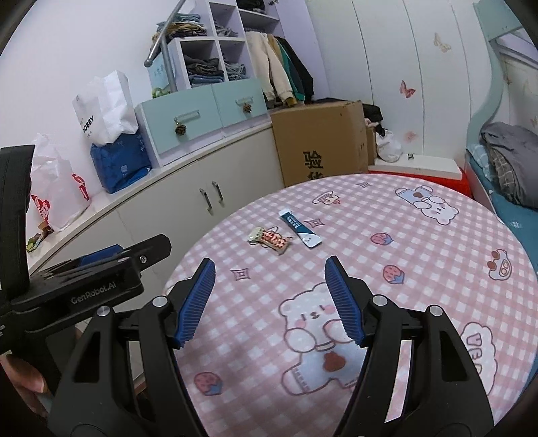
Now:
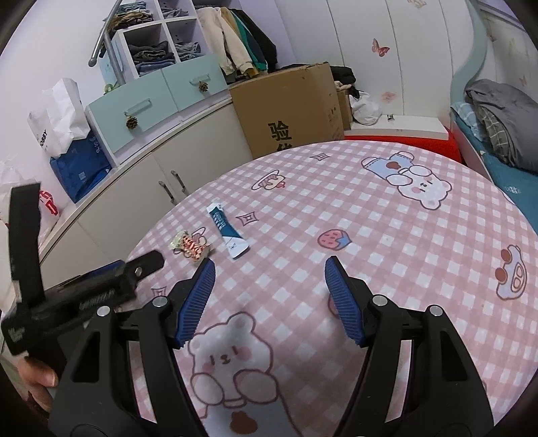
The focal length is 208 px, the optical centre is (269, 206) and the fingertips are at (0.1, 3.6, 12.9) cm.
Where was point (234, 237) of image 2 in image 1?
[310, 234]
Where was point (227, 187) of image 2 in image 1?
[290, 199]
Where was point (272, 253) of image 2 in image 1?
[340, 246]
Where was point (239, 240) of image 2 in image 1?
[314, 236]
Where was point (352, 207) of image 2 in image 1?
[391, 220]
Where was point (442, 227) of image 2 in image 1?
[450, 235]
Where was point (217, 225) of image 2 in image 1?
[292, 225]
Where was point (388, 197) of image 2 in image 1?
[415, 215]
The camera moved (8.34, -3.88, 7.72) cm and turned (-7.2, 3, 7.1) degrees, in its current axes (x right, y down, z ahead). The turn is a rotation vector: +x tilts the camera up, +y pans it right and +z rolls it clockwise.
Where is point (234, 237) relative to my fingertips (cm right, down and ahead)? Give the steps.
Match in image 1: (310, 234)
Lens distortion: small
With the camera's turn undone = (310, 234) rotated by (7.2, -3, -7.1) degrees = (300, 203)
Disparity in x = 300 - 234 = 66 px
Pixels from centre = 300 - 269 = 31 px
Depth = (focal length * move right - pixels from centre * move ahead) / disparity = (208 * 8.34 - 31 * 7.72) / 66 = (1734.72 - 239.32) / 66 = 1495.4 / 66 = 22.7 cm
Right of the camera = (x - centre x) * depth / focal length = (234 - 269) * 22.7 / 208 = -3.8 cm
Down from the camera = (y - centre y) * depth / focal length = (237 - 206) * 22.7 / 208 = 3.4 cm
Offset = (right, down, depth) - fingertips = (-3.8, 3.4, 22.7) - (0.1, 3.6, 12.9) = (-3.9, -0.2, 9.8) cm
If I closed now, would that point be between the fingertips? no
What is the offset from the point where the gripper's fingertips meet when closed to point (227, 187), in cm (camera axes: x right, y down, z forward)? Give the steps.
Match in image 1: (290, 199)
Lens distortion: small
With the camera's turn undone = (290, 199) rotated by (7.2, -3, -7.1) degrees = (277, 171)
Disparity in x = 277 - 227 = 50 px
Pixels from centre = 277 - 269 = 8 px
Depth = (focal length * move right - pixels from centre * move ahead) / disparity = (208 * 8.34 - 8 * 7.72) / 50 = (1734.72 - 61.76) / 50 = 1672.96 / 50 = 33.5 cm
Right of the camera ≈ -6.9 cm
Down from the camera ≈ -3.2 cm
Offset = (right, down, depth) - fingertips = (-6.9, -3.2, 33.5) - (0.1, 3.6, 12.9) = (-7.0, -6.8, 20.6) cm
If I closed now, would that point be between the fingertips? no
